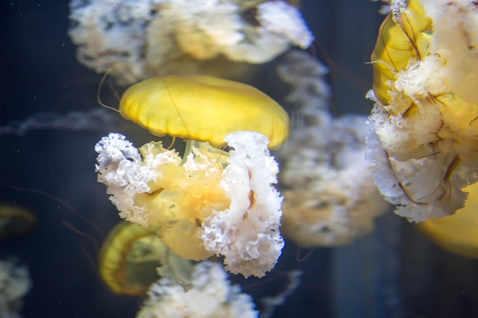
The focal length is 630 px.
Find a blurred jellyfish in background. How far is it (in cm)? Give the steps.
Location: (323, 164)
Edge pixels: (303, 53), (338, 245)
Apparent size = √((338 − 303)² + (245 − 53)²) = 195 px
Real size ≈ 24.6 cm
Distance = focal length × real size / apparent size = 630 × 24.6 / 195 = 79.5 cm
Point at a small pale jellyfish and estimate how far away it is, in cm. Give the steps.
Location: (137, 259)
Edge pixels: (99, 254), (191, 268)
Apparent size = √((191 − 99)² + (268 − 254)²) = 93 px
Real size ≈ 11.9 cm
Distance = focal length × real size / apparent size = 630 × 11.9 / 93 = 80.6 cm
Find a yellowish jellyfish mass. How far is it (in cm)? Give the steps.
Location: (204, 173)
Edge pixels: (144, 81), (266, 271)
Apparent size = √((266 − 144)² + (271 − 81)²) = 226 px
Real size ≈ 26.5 cm
Distance = focal length × real size / apparent size = 630 × 26.5 / 226 = 73.9 cm
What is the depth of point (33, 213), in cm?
82.4
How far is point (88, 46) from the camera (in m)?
0.82
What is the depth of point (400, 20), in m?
0.69
